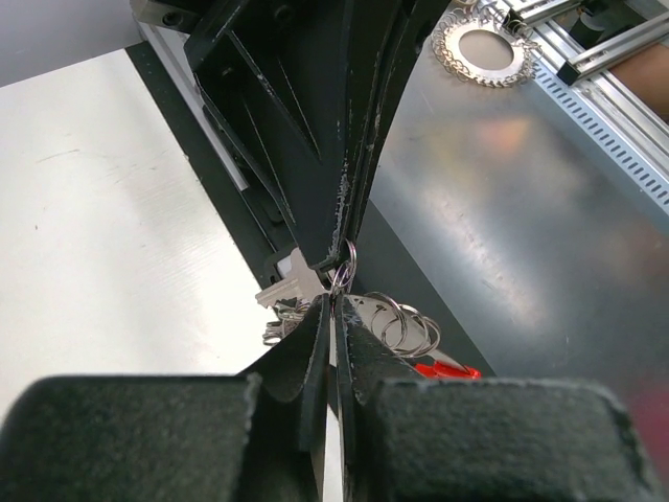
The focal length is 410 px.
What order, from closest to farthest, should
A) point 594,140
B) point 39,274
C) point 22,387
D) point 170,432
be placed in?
point 170,432 < point 22,387 < point 39,274 < point 594,140

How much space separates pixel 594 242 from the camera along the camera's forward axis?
1.660ft

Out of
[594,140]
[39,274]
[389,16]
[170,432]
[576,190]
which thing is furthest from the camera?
[594,140]

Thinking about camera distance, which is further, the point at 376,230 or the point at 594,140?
the point at 594,140

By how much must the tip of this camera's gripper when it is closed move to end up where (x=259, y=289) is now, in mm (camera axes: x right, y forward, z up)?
(-82, 298, -18)

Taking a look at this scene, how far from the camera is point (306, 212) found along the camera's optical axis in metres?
0.140

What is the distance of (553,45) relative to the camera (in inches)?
25.51

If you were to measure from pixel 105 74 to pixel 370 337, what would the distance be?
615mm

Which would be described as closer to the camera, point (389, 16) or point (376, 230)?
point (389, 16)

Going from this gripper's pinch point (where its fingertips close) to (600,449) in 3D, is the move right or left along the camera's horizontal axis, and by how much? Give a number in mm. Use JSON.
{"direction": "right", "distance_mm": 22}

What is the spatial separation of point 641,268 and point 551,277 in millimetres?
122

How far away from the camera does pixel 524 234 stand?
1.641 ft

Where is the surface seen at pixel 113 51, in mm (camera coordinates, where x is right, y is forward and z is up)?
(-315, 573, 290)

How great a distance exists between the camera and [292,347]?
9.5 centimetres

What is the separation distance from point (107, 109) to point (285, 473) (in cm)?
60.1

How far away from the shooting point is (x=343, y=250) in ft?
0.459

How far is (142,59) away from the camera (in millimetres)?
572

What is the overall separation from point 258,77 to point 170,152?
0.431 meters

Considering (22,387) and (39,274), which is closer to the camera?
(22,387)

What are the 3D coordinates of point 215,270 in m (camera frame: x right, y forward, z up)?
(-0.133, 0.452, -0.014)

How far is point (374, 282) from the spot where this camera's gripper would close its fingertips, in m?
0.309

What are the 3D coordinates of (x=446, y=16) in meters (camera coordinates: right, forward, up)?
(0.176, 0.647, 0.384)

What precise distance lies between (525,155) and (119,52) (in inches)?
22.89

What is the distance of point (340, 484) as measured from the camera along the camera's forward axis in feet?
0.242

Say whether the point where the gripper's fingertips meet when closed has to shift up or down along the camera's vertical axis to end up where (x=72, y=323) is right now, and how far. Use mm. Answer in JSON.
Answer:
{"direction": "down", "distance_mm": 50}

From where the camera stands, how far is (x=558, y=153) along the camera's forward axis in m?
0.560

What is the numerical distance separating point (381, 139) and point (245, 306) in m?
0.336
